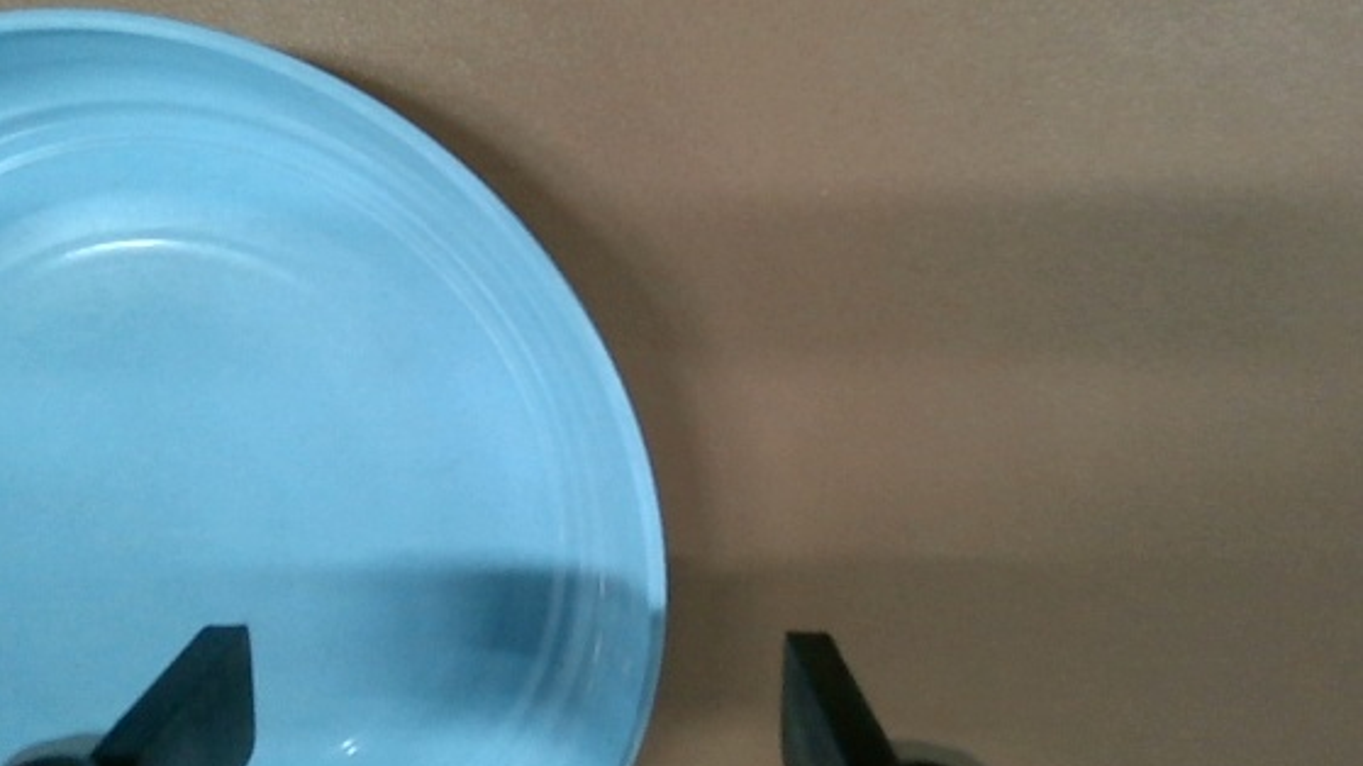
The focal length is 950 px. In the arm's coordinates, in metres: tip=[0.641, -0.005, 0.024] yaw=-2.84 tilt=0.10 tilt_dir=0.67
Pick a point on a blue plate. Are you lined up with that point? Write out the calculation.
Blue plate: at (179, 347)
Where the gripper would land: (540, 607)
Offset right in the picture ~ -0.070 m
Offset up in the picture ~ 0.051 m
Picture right, in the arm's axes = (cos(yaw), sin(yaw)) = (cos(-2.84), sin(-2.84)) = (-0.955, -0.297)
Picture up, in the arm's axes = (-sin(yaw), cos(yaw)) = (0.297, -0.955)
Move = offset right * picture right + offset up * picture up = -0.070 * (-0.955, -0.297) + 0.051 * (0.297, -0.955) = (0.082, -0.028) m
Target = tip + move = (0.641, -0.005) + (0.082, -0.028) = (0.723, -0.033) m
Length of the move = sqrt(0.082**2 + (-0.028)**2) = 0.087 m
Lined up (within 0.02 m)? 0.087 >= 0.02, so no
